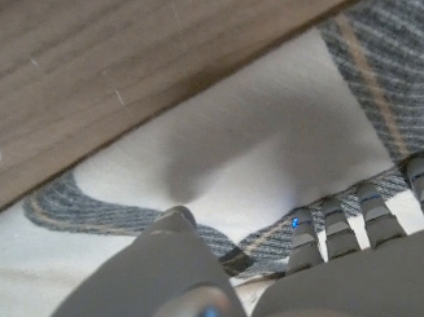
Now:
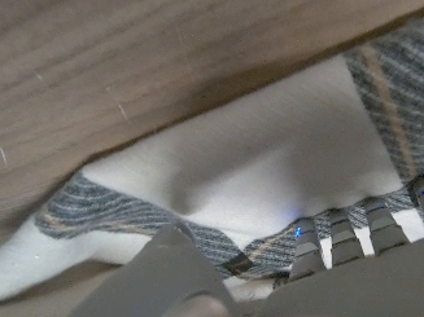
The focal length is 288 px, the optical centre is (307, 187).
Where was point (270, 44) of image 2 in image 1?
[265, 16]
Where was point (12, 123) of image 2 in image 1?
[7, 115]
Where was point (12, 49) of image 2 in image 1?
[5, 33]
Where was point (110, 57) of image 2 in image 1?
[106, 37]
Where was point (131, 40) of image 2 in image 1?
[126, 18]
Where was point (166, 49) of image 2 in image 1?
[162, 26]
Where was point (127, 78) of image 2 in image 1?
[123, 59]
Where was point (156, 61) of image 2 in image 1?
[152, 40]
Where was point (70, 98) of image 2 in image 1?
[66, 85]
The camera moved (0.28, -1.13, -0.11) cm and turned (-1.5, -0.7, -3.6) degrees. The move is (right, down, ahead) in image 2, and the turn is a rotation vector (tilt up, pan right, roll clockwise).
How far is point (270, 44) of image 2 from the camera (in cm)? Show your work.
Same point in image 1: (265, 16)
Lens distortion: small, but non-square pixels can throw off triangulation
Depth ≈ 9.1 cm
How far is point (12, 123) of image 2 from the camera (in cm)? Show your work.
Same point in image 1: (7, 115)
Lens distortion: small, but non-square pixels can throw off triangulation
Depth ≈ 10.2 cm
